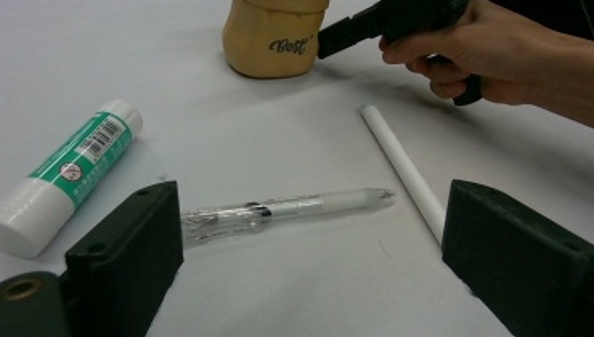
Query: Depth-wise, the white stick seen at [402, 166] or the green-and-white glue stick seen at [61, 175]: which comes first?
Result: Going with the green-and-white glue stick.
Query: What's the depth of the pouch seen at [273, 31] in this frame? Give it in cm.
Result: Approximately 26.8 centimetres.
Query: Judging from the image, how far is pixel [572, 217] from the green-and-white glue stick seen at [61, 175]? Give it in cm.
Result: That's roughly 32.0 centimetres.
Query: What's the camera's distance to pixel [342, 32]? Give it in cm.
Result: 29.9 centimetres, roughly.
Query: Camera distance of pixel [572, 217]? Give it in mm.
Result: Looks like 251 millimetres.
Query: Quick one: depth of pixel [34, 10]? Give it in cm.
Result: I'd estimate 31.1 centimetres.
